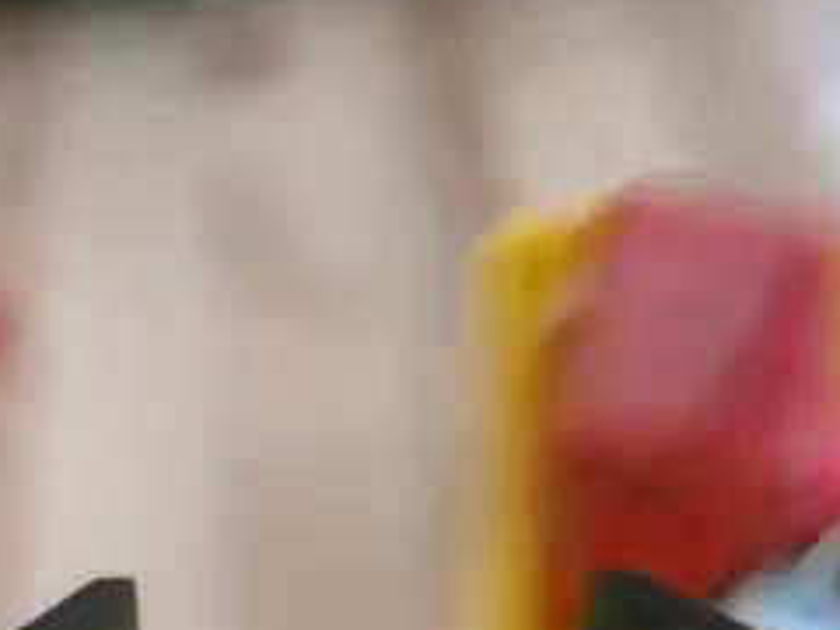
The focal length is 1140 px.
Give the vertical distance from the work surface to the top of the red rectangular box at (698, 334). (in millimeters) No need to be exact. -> 79 millimeters
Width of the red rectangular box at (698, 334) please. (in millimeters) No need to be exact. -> 43 millimeters
